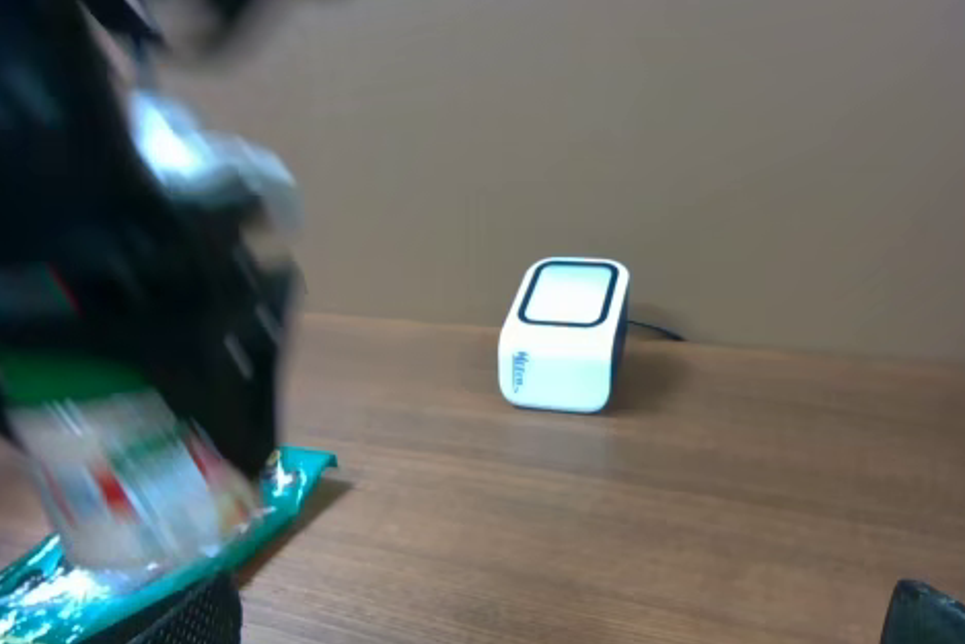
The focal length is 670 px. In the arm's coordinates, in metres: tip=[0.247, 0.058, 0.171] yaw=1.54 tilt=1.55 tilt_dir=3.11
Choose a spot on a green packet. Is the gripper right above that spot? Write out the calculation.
Green packet: pixel (44, 603)
Where the gripper would land: below the image
Error right in the image ≈ -0.270 m
Error up in the image ≈ 0.176 m
Image right, in the arm's axes = (cos(yaw), sin(yaw)) = (cos(1.54), sin(1.54)) = (0.031, 1.000)
Image up, in the arm's axes = (-sin(yaw), cos(yaw)) = (-1.000, 0.031)
Move = error right × image right + error up × image up = -0.270 × (0.031, 1.000) + 0.176 × (-1.000, 0.031) = (-0.184, -0.265) m
Target = tip + move = (0.247, 0.058) + (-0.184, -0.265) = (0.063, -0.207) m
Distance to move = √((-0.184)² + (-0.265)²) = 0.323 m
Lined up (within 0.02 m)? 0.323 ≥ 0.02, so no
